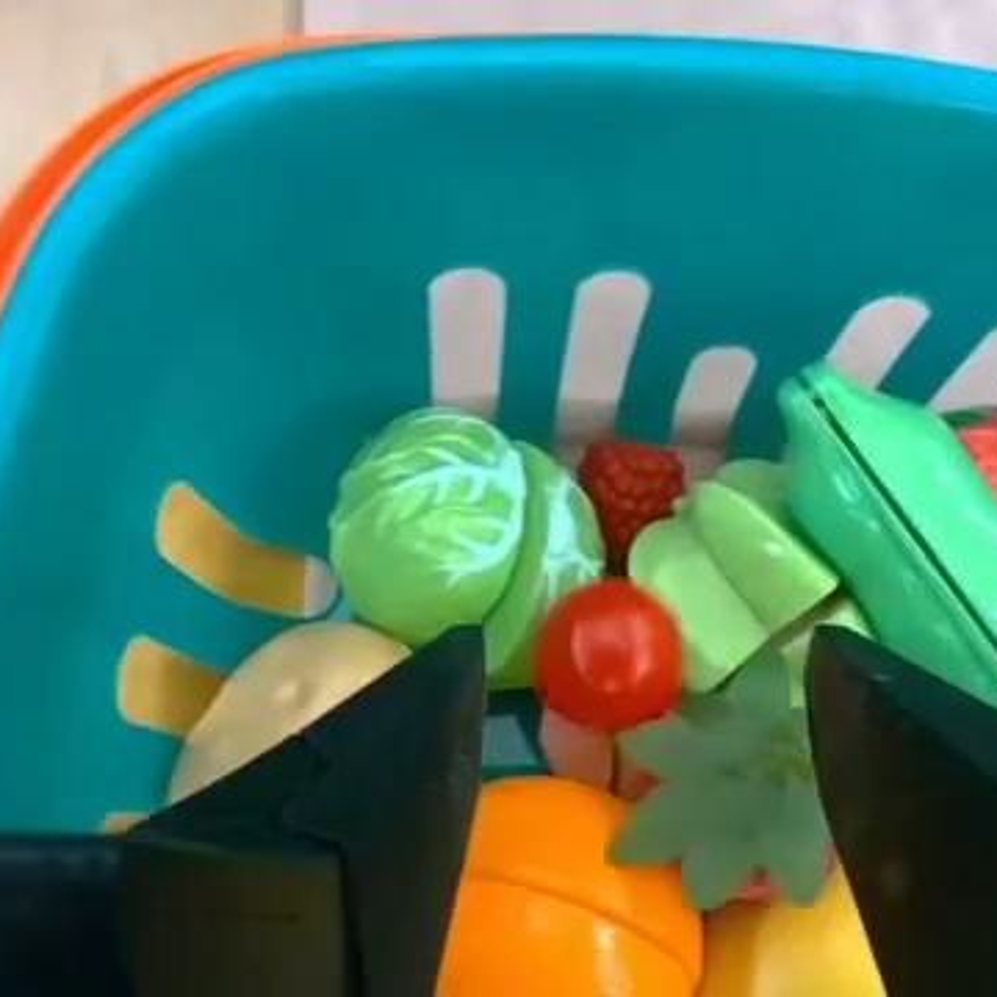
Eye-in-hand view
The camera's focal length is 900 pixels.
(1) If you sort the green cabbage at (x=433, y=522) and the small red cherry tomato at (x=607, y=657) by negative x ascending, which is at index 0, the small red cherry tomato at (x=607, y=657) or the green cabbage at (x=433, y=522)?
Solution: the small red cherry tomato
(2) If a robot asked for the item further right, in the camera's view, chose wrongly, which did it take, the pea pod at (x=965, y=588) or the green cabbage at (x=433, y=522)?
Solution: the green cabbage
(3) Between saying the pea pod at (x=965, y=588) is on the photo's right and saying it is on the photo's left, which is accurate, the first or the second?
Solution: the first
